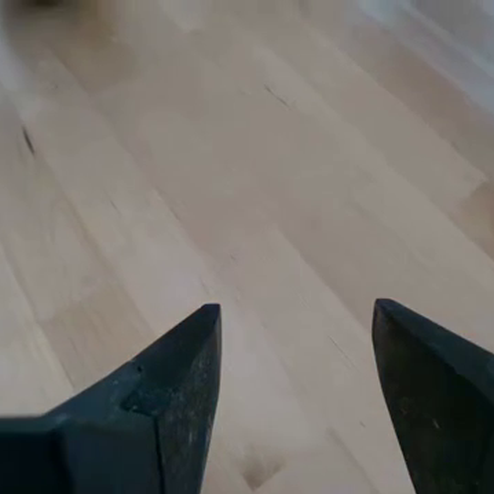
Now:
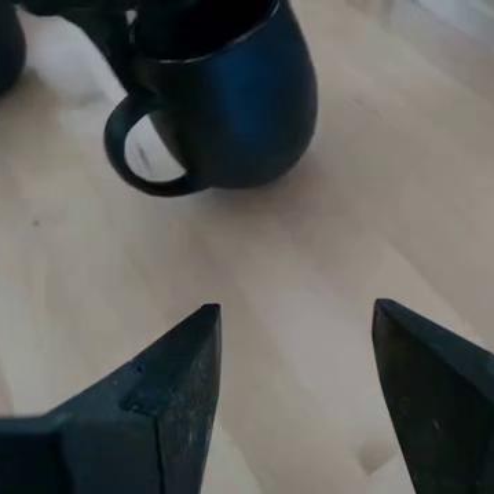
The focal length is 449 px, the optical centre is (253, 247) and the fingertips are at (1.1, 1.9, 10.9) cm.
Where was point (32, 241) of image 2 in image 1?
out of view
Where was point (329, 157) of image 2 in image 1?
[226, 140]
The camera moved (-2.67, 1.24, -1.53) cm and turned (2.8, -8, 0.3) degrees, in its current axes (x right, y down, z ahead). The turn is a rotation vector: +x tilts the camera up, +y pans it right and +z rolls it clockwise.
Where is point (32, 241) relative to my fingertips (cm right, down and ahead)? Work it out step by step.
Same point in image 1: out of view, so can't triangulate
Depth by eye: about 30.1 cm
Right of the camera = (x - centre x) * depth / focal length = (32 - 253) * 30.1 / 449 = -14.8 cm
Down from the camera = (y - centre y) * depth / focal length = (241 - 247) * 30.1 / 449 = -0.4 cm
From the fingertips = (right, down, depth) - fingertips = (-14.8, -0.4, 30.1) - (1.1, 1.9, 10.9) = (-15.9, -2.3, 19.2) cm
If I closed now, would that point be between the fingertips? no
